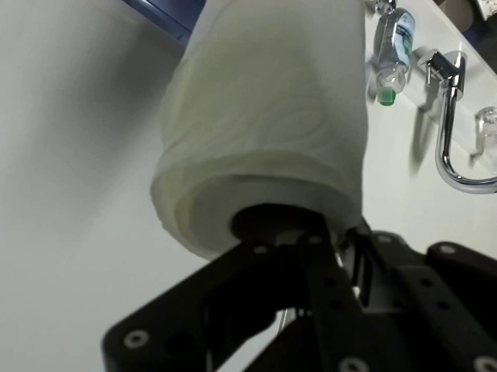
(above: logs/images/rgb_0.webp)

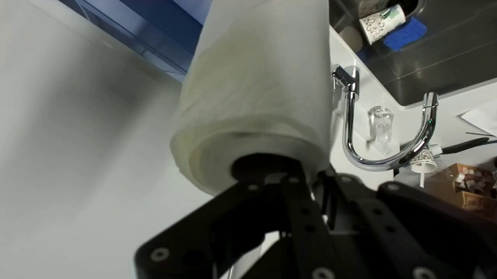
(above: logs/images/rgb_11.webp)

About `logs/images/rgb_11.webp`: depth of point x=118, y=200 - 0.496 m
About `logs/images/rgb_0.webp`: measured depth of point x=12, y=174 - 0.476 m
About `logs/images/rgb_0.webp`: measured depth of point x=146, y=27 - 0.616 m
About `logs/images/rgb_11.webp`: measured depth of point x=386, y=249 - 0.078 m
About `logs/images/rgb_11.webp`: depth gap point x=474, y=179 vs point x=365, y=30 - 0.347 m
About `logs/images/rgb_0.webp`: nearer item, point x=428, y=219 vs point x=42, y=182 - Point x=42, y=182
